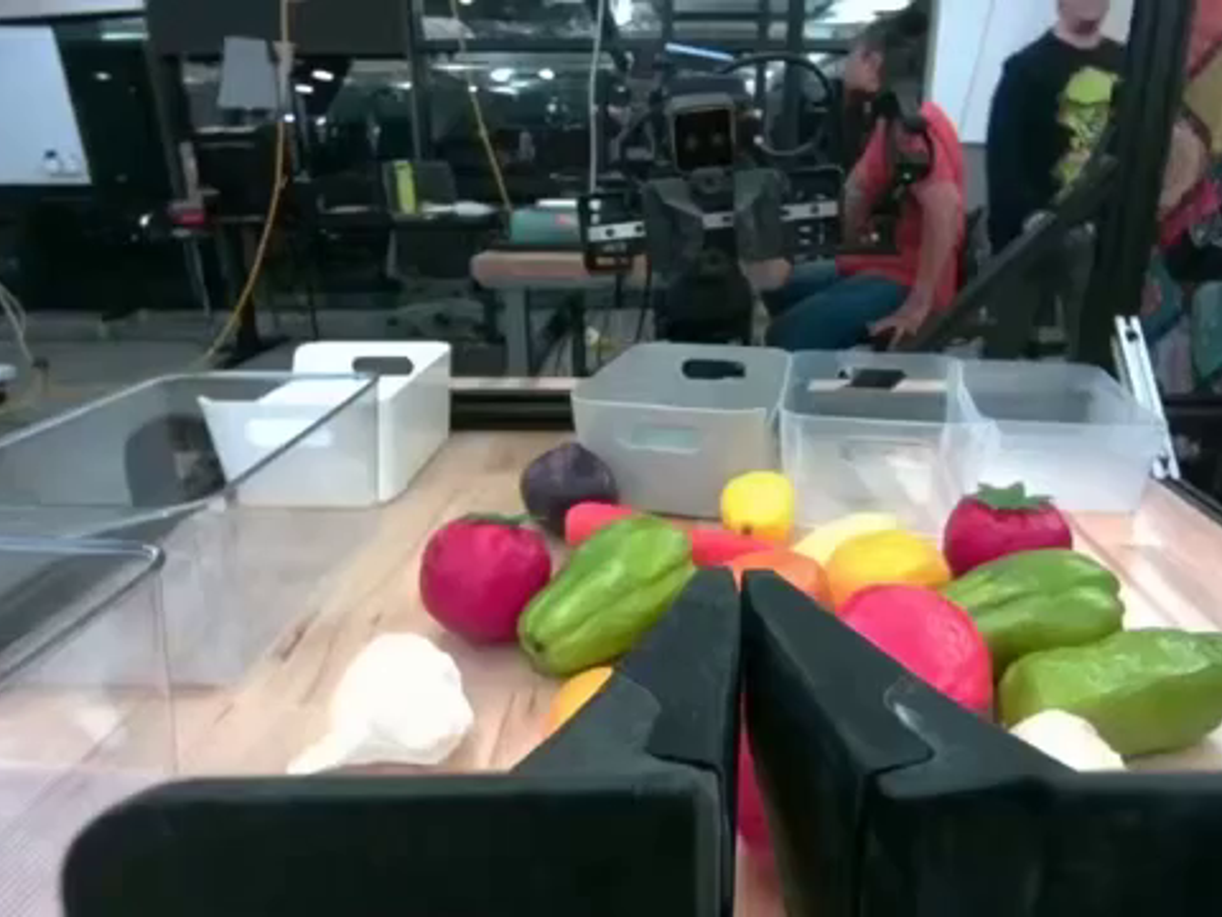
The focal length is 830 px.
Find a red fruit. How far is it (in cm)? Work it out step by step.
Position in the image: (484, 564)
Edge pixels: (449, 630), (512, 519)
Apparent size = sqrt((512 - 449)^2 + (630 - 519)^2) = 128 px
Real size ≈ 6.4 cm
Distance = focal length * real size / apparent size = 830 * 6.4 / 128 = 41.5 cm
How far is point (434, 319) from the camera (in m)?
3.579
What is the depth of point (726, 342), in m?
0.726
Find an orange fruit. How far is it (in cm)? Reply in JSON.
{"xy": [887, 559], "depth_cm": 42.1}
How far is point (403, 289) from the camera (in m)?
3.791
